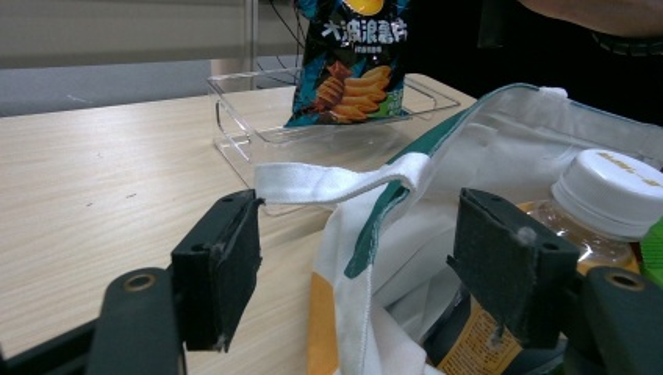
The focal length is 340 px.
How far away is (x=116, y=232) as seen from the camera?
279 millimetres

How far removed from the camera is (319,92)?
1.304 ft

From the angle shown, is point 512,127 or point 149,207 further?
point 149,207

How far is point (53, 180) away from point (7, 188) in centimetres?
3.3

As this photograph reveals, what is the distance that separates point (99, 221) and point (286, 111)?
0.289m

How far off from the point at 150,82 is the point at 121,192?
2.080 metres

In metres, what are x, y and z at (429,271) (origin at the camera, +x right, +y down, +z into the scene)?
(0.080, 0.069, 0.279)

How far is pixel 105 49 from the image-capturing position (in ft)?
4.376

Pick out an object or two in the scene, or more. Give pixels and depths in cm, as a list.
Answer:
- bag strap (329, 183): 17.7 cm

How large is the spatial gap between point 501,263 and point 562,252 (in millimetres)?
15

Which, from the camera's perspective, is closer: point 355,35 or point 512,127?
point 512,127

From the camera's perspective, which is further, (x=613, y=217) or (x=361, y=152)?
(x=361, y=152)

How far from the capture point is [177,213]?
306 mm

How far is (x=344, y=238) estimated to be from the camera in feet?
0.610

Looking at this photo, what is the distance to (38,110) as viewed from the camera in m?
1.610

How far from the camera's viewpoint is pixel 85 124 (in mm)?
404

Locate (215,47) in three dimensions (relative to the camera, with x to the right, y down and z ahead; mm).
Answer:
(-539, -650, 1566)

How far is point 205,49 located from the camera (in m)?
1.546
